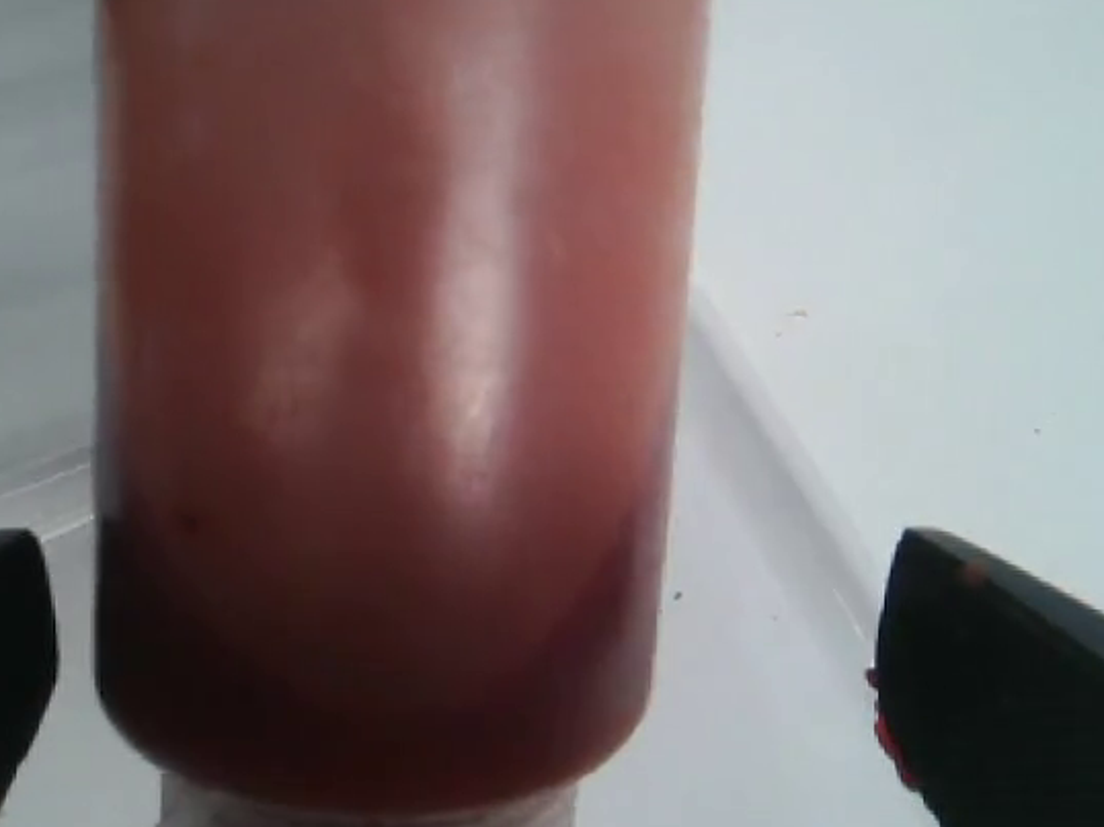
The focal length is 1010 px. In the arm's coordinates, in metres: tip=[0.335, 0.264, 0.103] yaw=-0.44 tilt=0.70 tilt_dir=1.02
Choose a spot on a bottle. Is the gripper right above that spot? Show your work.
Bottle: at (399, 156)
Spot straight below the gripper: (464, 654)
Gap right in the picture: about -0.013 m
Gap up in the picture: about 0.036 m
Picture right, in the arm's axes = (cos(yaw), sin(yaw)) = (cos(-0.44), sin(-0.44)) = (0.905, -0.426)
Picture up, in the arm's axes = (-sin(yaw), cos(yaw)) = (0.426, 0.905)
Move = gap right * picture right + gap up * picture up = -0.013 * (0.905, -0.426) + 0.036 * (0.426, 0.905) = (0.004, 0.038) m
Goal = tip + move = (0.335, 0.264) + (0.004, 0.038) = (0.339, 0.302) m
Length of the move = sqrt(0.004^2 + 0.038^2) = 0.038 m
Lined up (within 0.02 m)? 0.038 >= 0.02, so no
